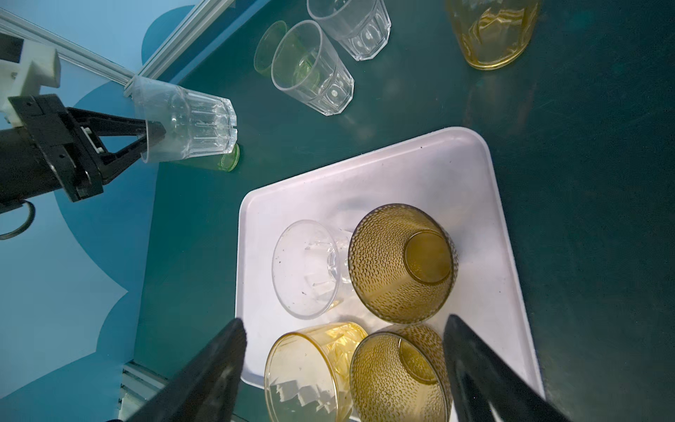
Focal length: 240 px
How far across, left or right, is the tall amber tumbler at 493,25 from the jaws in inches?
right by 5

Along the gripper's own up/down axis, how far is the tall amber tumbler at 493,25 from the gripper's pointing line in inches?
up by 5

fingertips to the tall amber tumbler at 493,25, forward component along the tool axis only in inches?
7

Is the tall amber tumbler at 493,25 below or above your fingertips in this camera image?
above

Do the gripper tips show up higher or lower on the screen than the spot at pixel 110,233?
lower

